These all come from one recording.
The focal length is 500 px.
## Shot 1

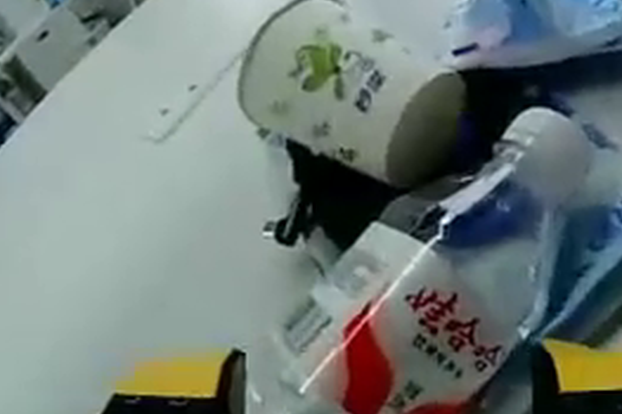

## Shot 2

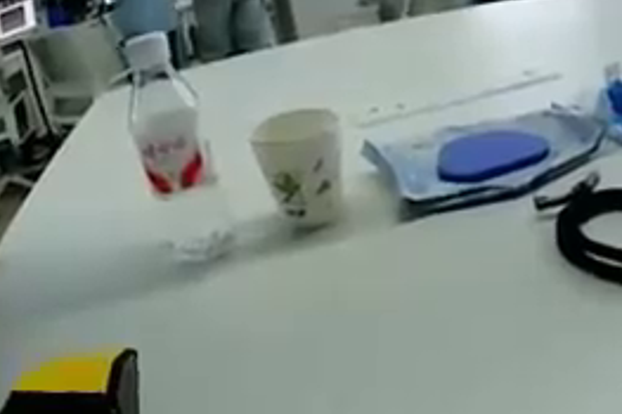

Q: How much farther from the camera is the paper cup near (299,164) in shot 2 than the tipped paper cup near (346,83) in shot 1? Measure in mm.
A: 179
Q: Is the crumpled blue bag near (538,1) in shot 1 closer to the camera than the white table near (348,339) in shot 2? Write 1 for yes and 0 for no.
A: 1
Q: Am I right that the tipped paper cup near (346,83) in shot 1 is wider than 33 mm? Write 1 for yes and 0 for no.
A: 1
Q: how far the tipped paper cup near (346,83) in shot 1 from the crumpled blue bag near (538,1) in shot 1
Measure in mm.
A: 98
